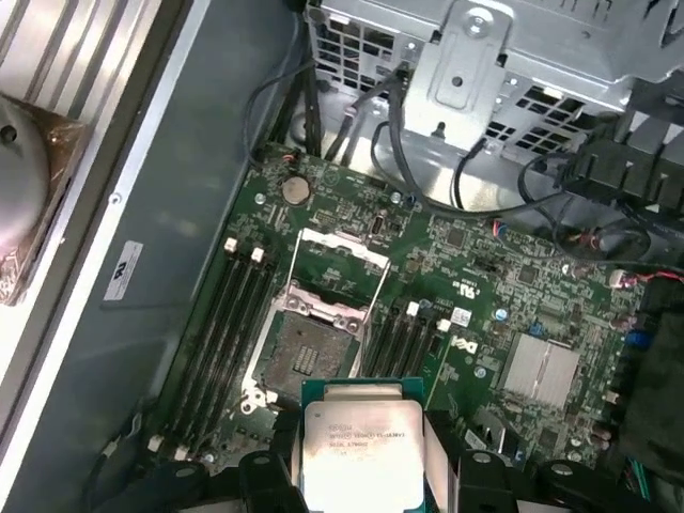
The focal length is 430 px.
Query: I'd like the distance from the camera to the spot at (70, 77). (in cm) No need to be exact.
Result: 35 cm
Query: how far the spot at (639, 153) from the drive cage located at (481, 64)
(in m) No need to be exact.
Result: 0.10 m
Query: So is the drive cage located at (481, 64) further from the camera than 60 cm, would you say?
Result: No
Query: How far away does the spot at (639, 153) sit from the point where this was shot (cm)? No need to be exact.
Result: 24 cm
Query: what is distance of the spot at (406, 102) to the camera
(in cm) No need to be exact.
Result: 24 cm
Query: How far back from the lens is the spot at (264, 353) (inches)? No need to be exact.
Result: 12 in
